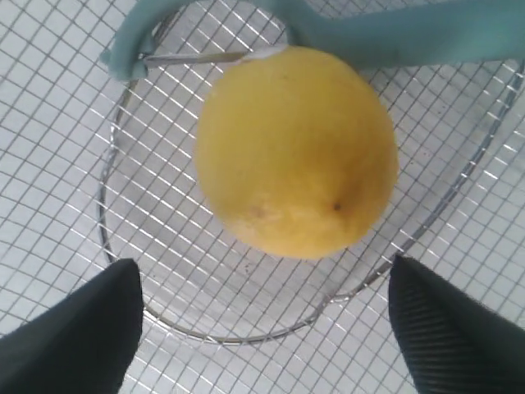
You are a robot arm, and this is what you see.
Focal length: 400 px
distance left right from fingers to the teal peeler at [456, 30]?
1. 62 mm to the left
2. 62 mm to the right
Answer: 2
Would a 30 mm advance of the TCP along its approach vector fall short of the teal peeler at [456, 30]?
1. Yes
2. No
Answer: 1
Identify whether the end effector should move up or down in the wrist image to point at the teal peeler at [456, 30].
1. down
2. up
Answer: 2
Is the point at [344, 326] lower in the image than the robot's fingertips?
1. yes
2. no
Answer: 1
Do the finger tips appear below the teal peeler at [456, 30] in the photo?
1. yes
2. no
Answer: 1
